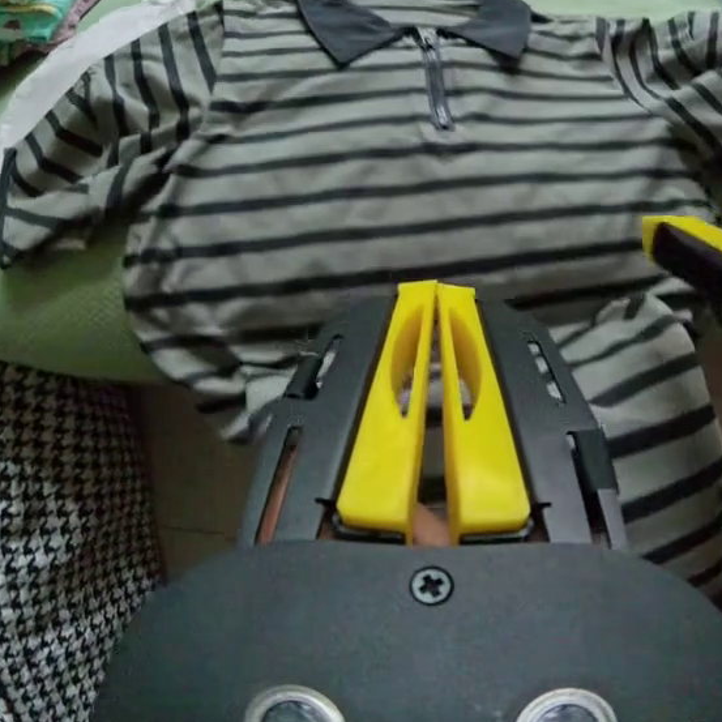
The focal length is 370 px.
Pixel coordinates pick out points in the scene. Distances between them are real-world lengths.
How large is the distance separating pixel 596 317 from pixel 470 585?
28.4cm

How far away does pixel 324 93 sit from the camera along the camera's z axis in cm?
27.8

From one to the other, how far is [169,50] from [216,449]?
2.068 ft

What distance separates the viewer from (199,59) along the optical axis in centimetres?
28.2

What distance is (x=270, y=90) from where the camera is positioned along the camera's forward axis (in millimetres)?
279

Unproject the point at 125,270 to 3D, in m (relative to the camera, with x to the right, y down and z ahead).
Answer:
(-0.193, -0.064, 0.263)

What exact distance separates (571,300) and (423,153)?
17.4 cm

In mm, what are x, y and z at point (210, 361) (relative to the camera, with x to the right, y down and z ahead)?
(-118, 2, 280)

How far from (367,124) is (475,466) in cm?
29.8

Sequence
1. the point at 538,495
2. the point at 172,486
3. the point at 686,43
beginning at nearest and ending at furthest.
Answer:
1. the point at 538,495
2. the point at 686,43
3. the point at 172,486

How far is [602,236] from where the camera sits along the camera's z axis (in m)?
0.247

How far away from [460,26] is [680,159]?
0.932ft

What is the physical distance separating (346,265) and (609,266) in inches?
8.60

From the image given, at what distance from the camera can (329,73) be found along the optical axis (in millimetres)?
278

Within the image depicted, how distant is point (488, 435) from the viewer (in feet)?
0.249

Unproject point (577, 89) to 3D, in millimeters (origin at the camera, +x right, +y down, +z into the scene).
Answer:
(218, -285, 268)

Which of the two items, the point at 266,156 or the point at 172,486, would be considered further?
the point at 172,486

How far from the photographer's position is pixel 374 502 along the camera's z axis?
0.228ft

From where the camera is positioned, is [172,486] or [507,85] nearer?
[507,85]

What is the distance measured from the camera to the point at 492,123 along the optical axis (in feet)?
0.875

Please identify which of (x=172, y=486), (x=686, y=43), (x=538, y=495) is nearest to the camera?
(x=538, y=495)

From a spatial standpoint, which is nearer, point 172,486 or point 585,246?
point 585,246

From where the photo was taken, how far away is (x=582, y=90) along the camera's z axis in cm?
26.7
